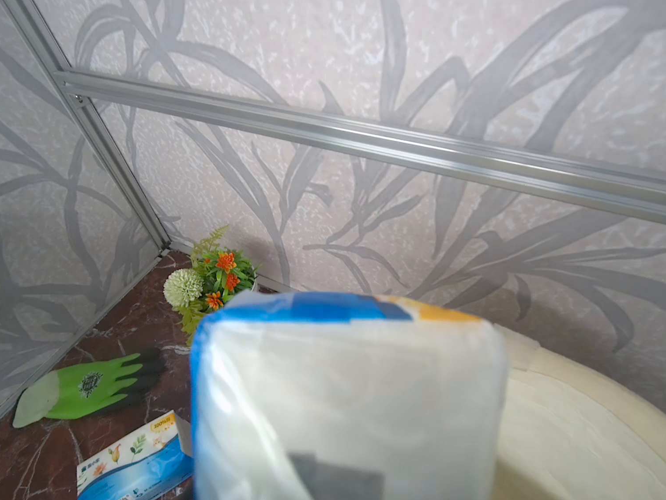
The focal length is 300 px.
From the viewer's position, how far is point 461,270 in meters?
0.463

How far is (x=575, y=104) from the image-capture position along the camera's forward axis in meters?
0.276

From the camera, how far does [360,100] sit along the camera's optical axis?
35.6 cm

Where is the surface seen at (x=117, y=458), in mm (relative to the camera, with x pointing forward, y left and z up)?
(405, 300, -270)

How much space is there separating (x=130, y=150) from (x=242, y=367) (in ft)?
2.421

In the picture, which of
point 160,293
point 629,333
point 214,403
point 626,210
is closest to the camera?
point 214,403

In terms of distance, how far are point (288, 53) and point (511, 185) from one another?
11.29 inches

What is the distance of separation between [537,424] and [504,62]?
357mm

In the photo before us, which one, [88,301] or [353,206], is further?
[88,301]

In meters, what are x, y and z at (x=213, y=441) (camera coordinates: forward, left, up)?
(0.055, 0.022, -0.034)

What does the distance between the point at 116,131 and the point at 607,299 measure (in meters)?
0.875

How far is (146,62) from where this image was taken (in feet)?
1.476

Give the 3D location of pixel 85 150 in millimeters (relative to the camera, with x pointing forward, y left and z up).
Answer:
(604, 511, 191)

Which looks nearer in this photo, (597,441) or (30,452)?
(597,441)

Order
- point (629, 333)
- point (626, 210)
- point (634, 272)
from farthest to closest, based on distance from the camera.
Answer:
1. point (629, 333)
2. point (634, 272)
3. point (626, 210)

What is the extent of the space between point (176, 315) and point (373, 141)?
55.4 centimetres

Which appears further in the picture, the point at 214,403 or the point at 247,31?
the point at 247,31

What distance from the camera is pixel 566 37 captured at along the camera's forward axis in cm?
25.1

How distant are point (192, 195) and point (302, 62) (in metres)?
0.403

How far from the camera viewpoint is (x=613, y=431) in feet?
0.916

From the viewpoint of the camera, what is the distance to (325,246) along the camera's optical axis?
56.5cm

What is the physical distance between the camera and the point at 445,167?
32.8cm

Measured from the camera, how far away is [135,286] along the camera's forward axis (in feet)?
2.301
